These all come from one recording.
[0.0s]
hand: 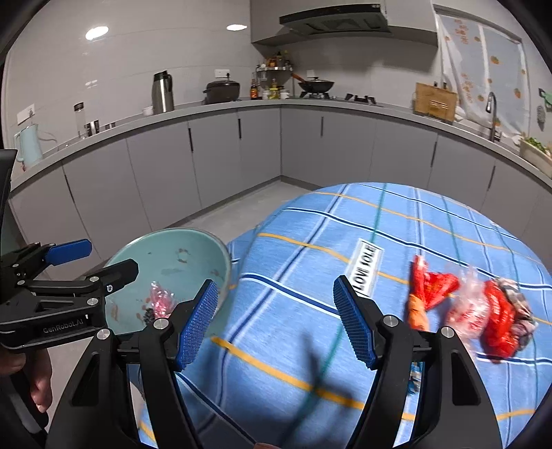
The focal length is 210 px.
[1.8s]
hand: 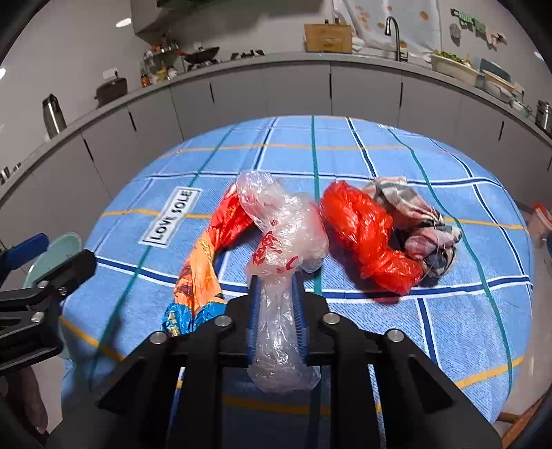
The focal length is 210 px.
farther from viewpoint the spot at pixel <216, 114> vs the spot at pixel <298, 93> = the spot at pixel <216, 114>
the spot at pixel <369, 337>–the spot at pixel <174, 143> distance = 6.1ft
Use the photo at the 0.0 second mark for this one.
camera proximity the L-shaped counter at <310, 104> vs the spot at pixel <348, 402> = the spot at pixel <348, 402>
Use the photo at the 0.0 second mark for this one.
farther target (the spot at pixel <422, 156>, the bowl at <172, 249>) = the spot at pixel <422, 156>
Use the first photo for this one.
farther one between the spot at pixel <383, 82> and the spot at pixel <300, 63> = the spot at pixel <300, 63>
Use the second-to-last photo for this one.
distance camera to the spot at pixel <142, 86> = 3.8ft
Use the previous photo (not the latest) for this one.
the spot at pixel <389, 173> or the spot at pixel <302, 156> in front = the spot at pixel <389, 173>
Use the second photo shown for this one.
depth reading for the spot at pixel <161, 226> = 0.7ft
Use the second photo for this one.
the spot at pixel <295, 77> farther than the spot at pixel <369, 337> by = 3.2ft
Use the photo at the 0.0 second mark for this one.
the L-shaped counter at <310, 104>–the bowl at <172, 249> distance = 4.8ft
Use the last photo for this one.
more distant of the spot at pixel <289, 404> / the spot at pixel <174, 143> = the spot at pixel <174, 143>
